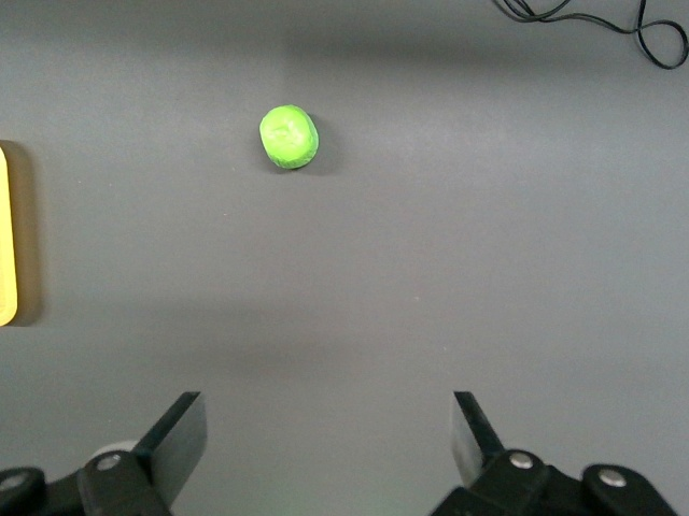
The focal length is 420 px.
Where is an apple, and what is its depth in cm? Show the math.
Pixel: (289, 138)
Opposite edges: (274, 108), (303, 165)
Span in pixels = √((303 − 274)² + (165 − 108)²) = 64 px
Actual span ≈ 7.5 cm
Distance = focal length × actual span ÷ span in pixels = 420 × 7.5 ÷ 64 = 49.2 cm
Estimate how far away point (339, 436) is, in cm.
62.3
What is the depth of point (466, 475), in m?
0.12
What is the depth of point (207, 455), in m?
0.63
